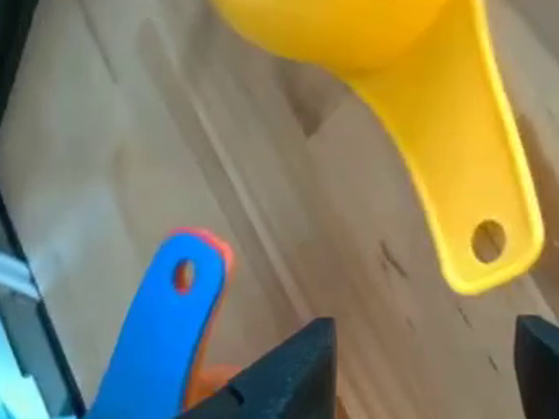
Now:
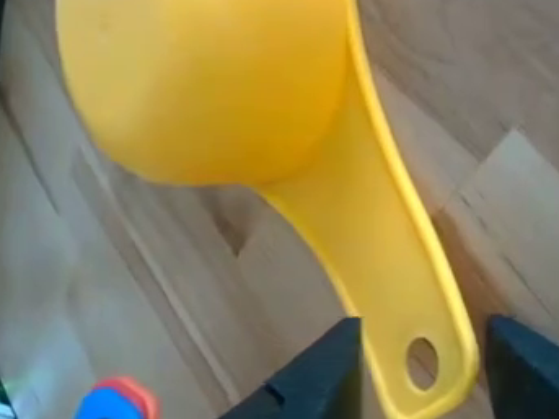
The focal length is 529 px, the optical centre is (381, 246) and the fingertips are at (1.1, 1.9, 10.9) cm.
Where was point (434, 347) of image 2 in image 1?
[503, 227]
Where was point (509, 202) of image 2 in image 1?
out of view
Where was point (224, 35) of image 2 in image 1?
out of view
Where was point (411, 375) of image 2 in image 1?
[476, 251]
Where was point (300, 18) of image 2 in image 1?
out of view
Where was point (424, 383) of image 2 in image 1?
[488, 257]
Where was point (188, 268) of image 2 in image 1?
[253, 145]
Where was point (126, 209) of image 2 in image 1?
[194, 83]
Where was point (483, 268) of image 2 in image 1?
[553, 169]
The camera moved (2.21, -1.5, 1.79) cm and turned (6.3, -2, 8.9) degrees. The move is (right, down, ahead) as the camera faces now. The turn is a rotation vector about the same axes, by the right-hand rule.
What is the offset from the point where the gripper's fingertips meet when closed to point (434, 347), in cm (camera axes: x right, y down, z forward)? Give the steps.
Match in image 1: (503, 227)
Lens distortion: small
With the camera's turn undone = (503, 227) rotated by (-6.3, 2, -8.9) degrees = (523, 265)
Disparity in x = 523 - 434 = 89 px
Pixels from centre = 523 - 381 = 142 px
Depth = (focal length * move right - pixels from centre * move ahead) / disparity = (529 * 2.21 - 142 * 1.79) / 89 = (1169.09 - 254.18) / 89 = 914.91 / 89 = 10.3 cm
Right of the camera = (x - centre x) * depth / focal length = (434 - 381) * 10.3 / 529 = 1.0 cm
Down from the camera = (y - centre y) * depth / focal length = (347 - 246) * 10.3 / 529 = 2.0 cm
From the fingertips = (right, down, depth) - fingertips = (1.0, 2.0, 10.3) - (1.1, 1.9, 10.9) = (-0.1, 0.1, -0.6) cm
If I closed now, would that point be between the fingertips? yes
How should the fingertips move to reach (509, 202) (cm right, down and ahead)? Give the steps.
Match in image 1: out of view, so can't triangulate
Estimated depth ~ 10.1 cm
Right of the camera = (x - centre x) * depth / focal length = (509 - 381) * 10.1 / 529 = 2.4 cm
Down from the camera = (y - centre y) * depth / focal length = (202 - 246) * 10.1 / 529 = -0.8 cm
From the fingertips = (right, down, depth) - fingertips = (2.4, -0.8, 10.1) - (1.1, 1.9, 10.9) = (1.3, -2.7, -0.8) cm
If I closed now, would that point be between the fingertips? no
